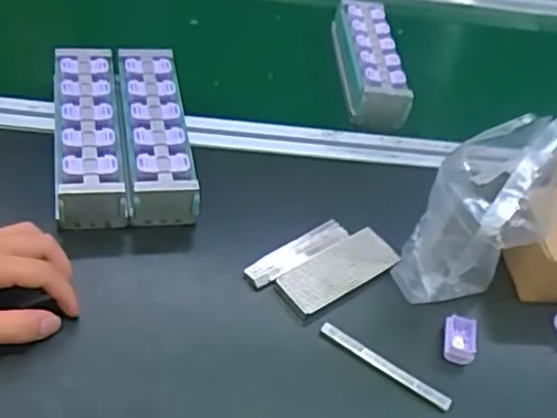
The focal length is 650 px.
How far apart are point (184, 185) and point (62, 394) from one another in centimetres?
18.9

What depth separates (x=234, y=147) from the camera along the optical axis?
2.093 ft

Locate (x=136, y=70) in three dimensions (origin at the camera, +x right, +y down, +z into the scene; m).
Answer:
(-0.134, -0.131, 0.610)

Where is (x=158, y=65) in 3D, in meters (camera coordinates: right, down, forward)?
(-0.115, -0.137, 0.619)

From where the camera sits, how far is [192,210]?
54.1 centimetres

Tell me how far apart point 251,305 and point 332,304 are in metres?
0.064

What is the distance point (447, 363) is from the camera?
51.6 cm

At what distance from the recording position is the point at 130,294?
0.502m

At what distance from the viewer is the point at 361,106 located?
2.306 ft

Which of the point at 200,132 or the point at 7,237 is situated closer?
the point at 7,237

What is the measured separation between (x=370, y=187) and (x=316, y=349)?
186 millimetres

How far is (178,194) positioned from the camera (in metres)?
0.524

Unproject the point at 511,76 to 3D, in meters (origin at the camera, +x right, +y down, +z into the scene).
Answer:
(0.360, -0.204, 1.066)

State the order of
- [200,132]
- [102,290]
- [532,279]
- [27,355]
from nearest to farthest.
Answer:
1. [27,355]
2. [102,290]
3. [532,279]
4. [200,132]

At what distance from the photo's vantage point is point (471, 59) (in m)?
1.030

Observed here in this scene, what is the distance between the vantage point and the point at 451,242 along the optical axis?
532 millimetres

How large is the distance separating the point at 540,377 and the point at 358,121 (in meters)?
0.313

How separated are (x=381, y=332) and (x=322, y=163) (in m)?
0.191

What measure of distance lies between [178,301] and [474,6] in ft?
2.192

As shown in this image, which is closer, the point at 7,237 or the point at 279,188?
the point at 7,237

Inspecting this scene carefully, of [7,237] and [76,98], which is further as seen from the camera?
[76,98]

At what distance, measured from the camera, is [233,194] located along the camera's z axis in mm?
587

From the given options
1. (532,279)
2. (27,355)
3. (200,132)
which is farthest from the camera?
(200,132)
